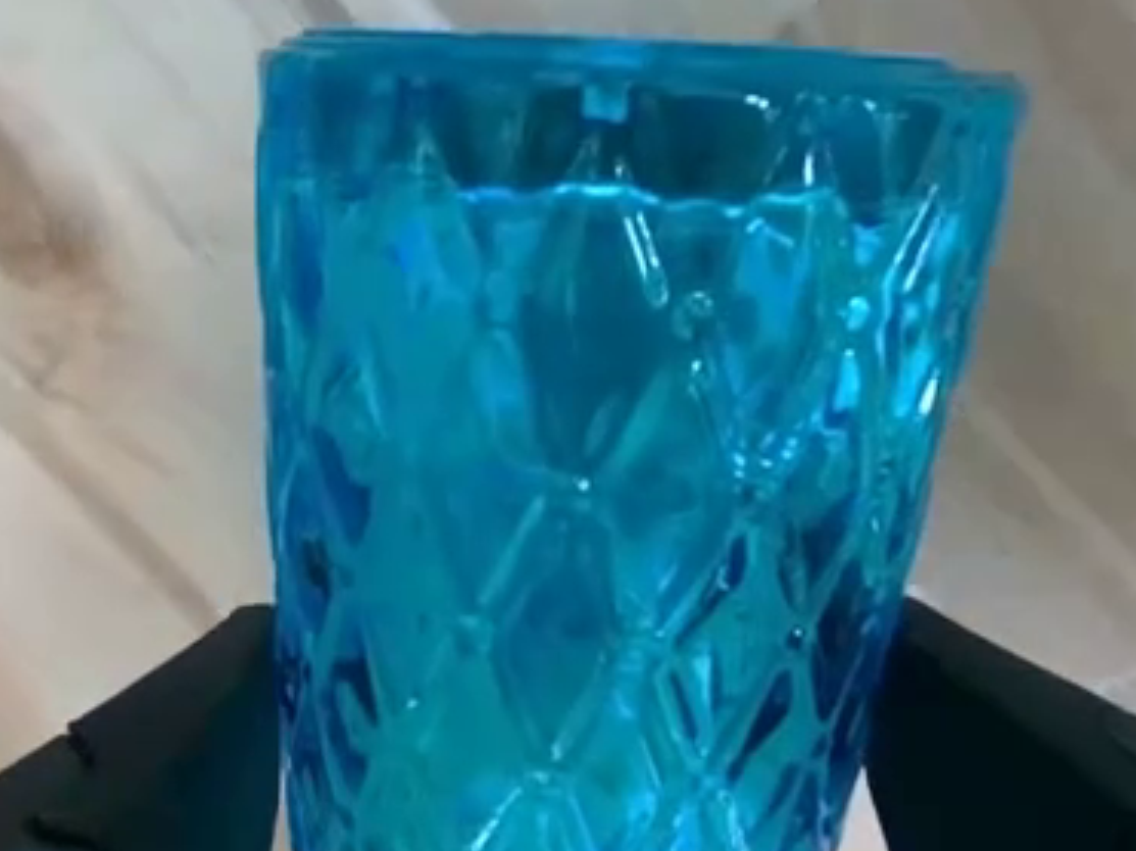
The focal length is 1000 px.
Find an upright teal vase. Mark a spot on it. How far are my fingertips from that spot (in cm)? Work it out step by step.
Where the fingertips would meet: at (566, 646), depth ~ 10.9 cm
Upright teal vase: at (604, 506), depth ~ 7.2 cm
Ahead = object depth - fingertip depth = 7.2 - 10.9 = -3.7 cm
Right of the fingertips ~ -0.1 cm
Down from the fingertips ~ -1.6 cm
Total distance = sqrt(ahead**2 + right**2 + down**2) = sqrt((-3.7)**2 + (-0.1)**2 + (-1.6)**2) = 4.0 cm
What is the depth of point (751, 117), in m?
0.063
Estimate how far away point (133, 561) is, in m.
0.163
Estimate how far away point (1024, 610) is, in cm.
12.8
